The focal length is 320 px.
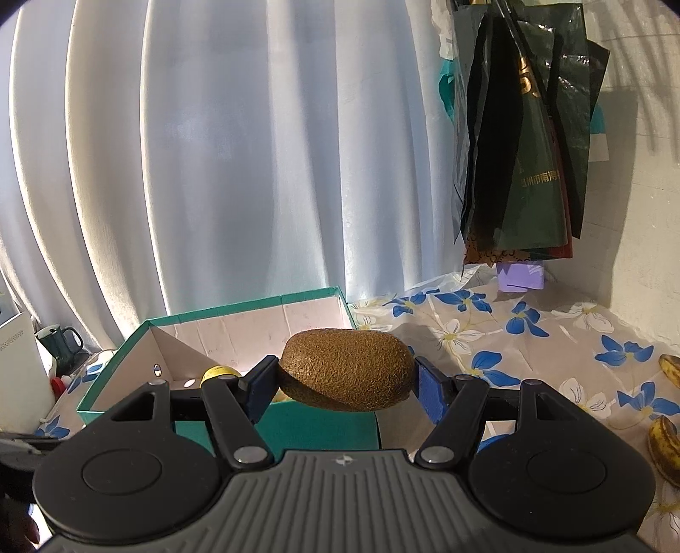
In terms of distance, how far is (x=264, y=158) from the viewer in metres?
0.484

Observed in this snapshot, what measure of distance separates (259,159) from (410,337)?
0.373 m

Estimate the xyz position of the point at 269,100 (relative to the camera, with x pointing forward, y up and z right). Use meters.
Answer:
(0.448, 0.306, -0.123)

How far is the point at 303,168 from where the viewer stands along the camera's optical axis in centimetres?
49.9

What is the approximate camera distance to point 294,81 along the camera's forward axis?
439mm

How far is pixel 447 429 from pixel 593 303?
54.9cm

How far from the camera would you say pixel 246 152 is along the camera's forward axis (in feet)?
1.547

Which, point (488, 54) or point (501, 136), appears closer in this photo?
point (488, 54)

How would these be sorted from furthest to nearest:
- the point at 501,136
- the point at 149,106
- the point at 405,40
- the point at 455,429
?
the point at 405,40, the point at 149,106, the point at 501,136, the point at 455,429

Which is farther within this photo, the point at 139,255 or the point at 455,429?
the point at 139,255

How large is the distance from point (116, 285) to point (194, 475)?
0.574 metres

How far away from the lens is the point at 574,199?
30.7 centimetres

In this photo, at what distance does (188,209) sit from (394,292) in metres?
0.409

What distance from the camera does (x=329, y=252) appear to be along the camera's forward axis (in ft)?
1.871

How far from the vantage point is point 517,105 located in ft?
0.923

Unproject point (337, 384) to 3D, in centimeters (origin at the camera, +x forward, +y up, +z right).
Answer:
(11.5, -3.7, -0.2)

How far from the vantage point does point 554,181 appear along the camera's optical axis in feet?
0.922
